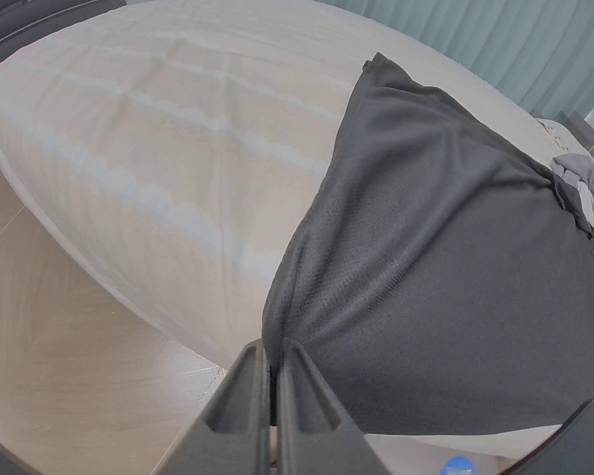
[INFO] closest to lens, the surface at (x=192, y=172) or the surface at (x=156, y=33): surface at (x=192, y=172)
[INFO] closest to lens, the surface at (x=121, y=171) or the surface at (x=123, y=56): surface at (x=121, y=171)
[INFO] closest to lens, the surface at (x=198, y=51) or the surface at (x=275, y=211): surface at (x=275, y=211)
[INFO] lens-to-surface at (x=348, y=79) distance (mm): 245
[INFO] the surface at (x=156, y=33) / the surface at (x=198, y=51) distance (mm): 118
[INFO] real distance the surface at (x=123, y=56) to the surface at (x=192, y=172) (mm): 228
